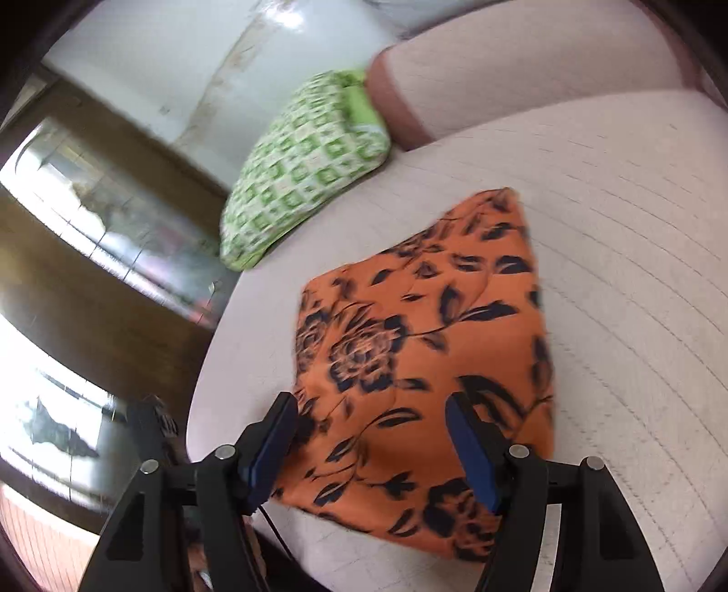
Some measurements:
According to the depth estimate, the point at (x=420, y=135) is 17.9 inches from the camera.
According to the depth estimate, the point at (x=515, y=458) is 2.7 inches from the camera.
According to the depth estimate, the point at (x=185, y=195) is 33.1 inches from the camera.
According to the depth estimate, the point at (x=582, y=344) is 6.3 inches from the camera.
